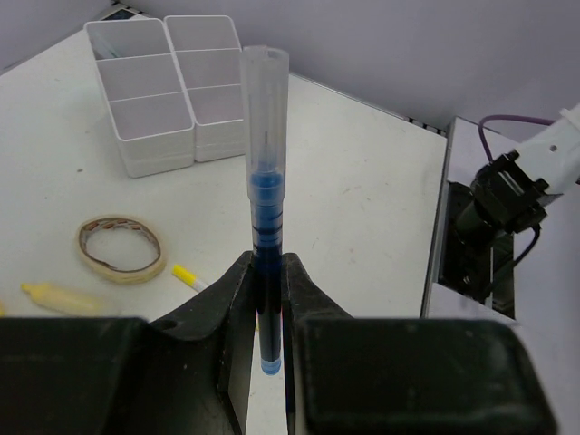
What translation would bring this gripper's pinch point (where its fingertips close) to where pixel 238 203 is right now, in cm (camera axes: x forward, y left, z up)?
(34.1, 5.6, 4.1)

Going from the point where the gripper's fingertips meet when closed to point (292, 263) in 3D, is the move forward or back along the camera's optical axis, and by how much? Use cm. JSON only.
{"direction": "back", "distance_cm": 2.2}

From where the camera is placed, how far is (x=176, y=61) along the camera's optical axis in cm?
46.0

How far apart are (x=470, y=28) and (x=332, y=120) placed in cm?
26.7

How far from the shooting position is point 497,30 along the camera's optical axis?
1.868 feet

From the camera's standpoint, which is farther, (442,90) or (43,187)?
(442,90)

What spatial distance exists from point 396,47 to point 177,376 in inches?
28.08

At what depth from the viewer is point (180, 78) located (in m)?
0.460

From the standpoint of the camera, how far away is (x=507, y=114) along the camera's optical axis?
66.1cm

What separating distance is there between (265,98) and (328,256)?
1.309 ft

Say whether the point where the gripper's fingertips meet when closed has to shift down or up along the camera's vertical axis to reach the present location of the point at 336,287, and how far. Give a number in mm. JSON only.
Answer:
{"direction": "down", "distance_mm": 67}

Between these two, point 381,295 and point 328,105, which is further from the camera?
point 328,105

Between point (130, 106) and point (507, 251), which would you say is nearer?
point (130, 106)

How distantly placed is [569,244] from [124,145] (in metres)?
0.683

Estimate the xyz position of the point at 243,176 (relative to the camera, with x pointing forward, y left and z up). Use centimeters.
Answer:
(51.9, 5.8, 6.5)

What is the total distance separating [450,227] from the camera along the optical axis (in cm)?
52.7

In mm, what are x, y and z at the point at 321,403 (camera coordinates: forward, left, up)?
(32, -3, -16)

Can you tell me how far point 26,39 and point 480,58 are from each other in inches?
30.62

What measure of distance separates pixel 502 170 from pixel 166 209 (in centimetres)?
41.6

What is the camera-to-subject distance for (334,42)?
67.1 cm

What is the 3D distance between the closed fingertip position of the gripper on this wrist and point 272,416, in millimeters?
267

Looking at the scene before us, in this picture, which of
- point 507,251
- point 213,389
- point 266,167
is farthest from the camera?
point 507,251

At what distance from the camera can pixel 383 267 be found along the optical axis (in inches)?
18.72

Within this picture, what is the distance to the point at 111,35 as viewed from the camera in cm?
45.1

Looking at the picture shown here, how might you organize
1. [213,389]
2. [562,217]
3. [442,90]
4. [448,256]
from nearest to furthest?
[213,389] < [448,256] < [562,217] < [442,90]

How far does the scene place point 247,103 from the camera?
85mm

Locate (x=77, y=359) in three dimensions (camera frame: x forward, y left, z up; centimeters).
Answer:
(3.2, 1.9, -1.3)
